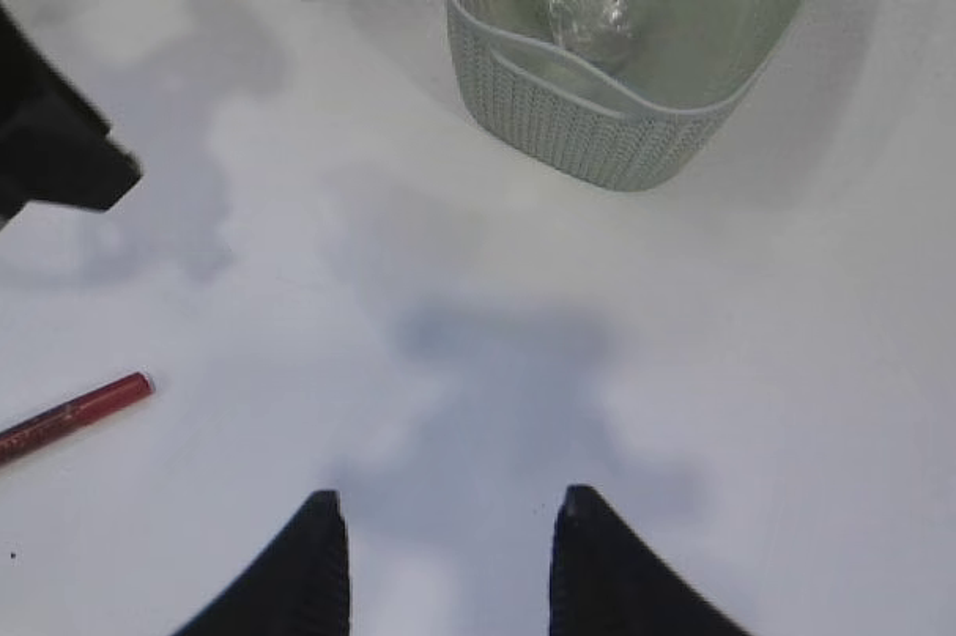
The red pen is on the left or the right of the end effector? Tell me briefly.
Answer: Pretty sure it's left.
Would moving the gripper 0.5 m in its pointing direction leave it still before the red pen?
Answer: No.
